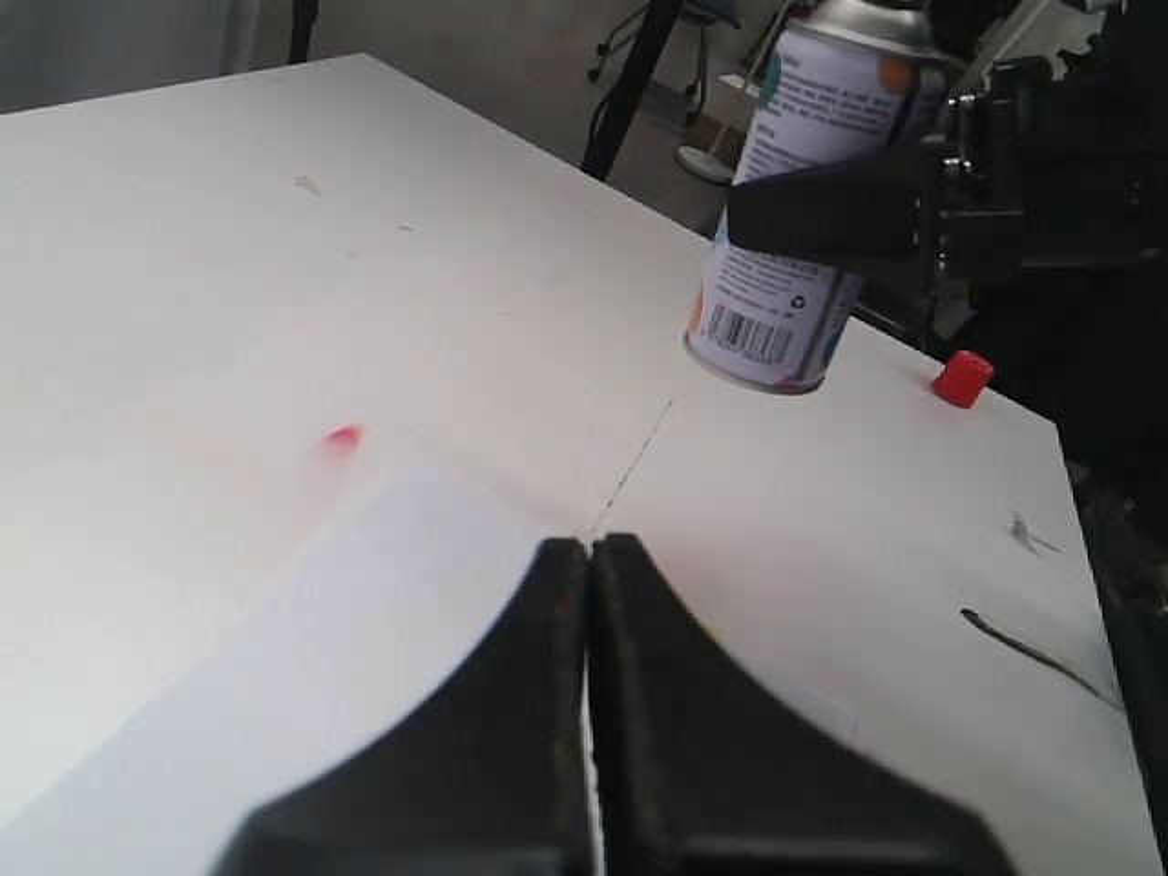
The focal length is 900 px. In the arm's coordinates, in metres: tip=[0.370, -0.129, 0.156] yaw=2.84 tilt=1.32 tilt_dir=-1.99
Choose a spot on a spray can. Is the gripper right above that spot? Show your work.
Spray can: at (756, 314)
Going straight down, the gripper lands: below the image
Error right in the image: about 0.069 m
Error up in the image: about 0.166 m
Image right, in the arm's axes = (cos(yaw), sin(yaw)) = (cos(2.84), sin(2.84)) = (-0.955, 0.297)
Image up, in the arm's axes = (-sin(yaw), cos(yaw)) = (-0.297, -0.955)
Move = error right * image right + error up * image up = 0.069 * (-0.955, 0.297) + 0.166 * (-0.297, -0.955) = (-0.115, -0.138) m
Goal = tip + move = (0.370, -0.129) + (-0.115, -0.138) = (0.255, -0.267) m
Length of the move = sqrt((-0.115)^2 + (-0.138)^2) = 0.180 m
Lined up (within 0.02 m)? 0.180 >= 0.02, so no
